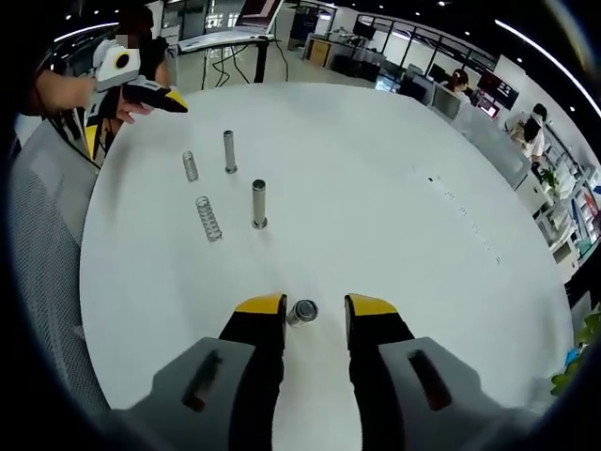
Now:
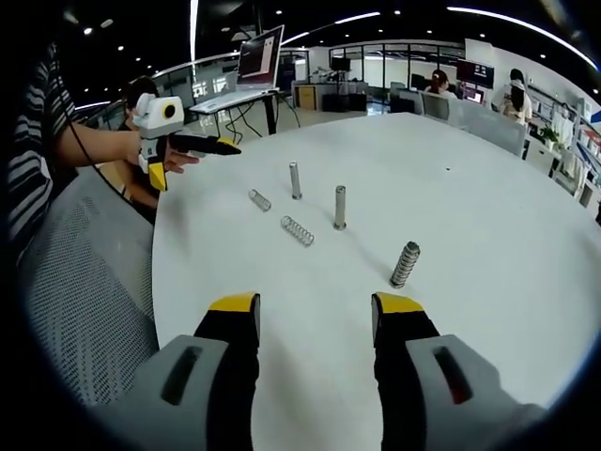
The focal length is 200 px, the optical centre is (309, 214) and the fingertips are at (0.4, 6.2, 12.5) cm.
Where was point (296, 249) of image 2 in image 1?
[201, 240]
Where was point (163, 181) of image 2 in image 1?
[93, 145]
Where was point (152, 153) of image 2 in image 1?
[94, 111]
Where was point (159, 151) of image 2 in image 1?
[103, 108]
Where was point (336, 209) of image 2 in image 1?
[254, 206]
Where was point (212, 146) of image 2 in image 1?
[160, 100]
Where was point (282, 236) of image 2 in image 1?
[195, 219]
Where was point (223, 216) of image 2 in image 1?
[154, 178]
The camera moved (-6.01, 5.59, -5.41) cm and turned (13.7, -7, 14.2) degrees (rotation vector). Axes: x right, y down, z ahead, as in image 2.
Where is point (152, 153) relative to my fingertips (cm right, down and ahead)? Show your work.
Match in image 1: (94, 111)
Lens distortion: too large to triangulate
Estimated depth: about 19.6 cm
Right of the camera: about -20.9 cm
Down from the camera: about -8.1 cm
From the fingertips = (right, down, depth) - fingertips = (-20.9, -8.1, 19.6) - (0.4, 6.2, 12.5) = (-21.3, -14.3, 7.1) cm
Would closing now pinch that exact spot? no
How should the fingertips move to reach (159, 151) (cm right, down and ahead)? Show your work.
Match in image 1: (103, 108)
Lens distortion: too large to triangulate
Estimated depth: about 20.6 cm
Right of the camera: about -20.5 cm
Down from the camera: about -8.6 cm
From the fingertips = (right, down, depth) - fingertips = (-20.5, -8.6, 20.6) - (0.4, 6.2, 12.5) = (-20.9, -14.8, 8.1) cm
Would closing now pinch that exact spot? no
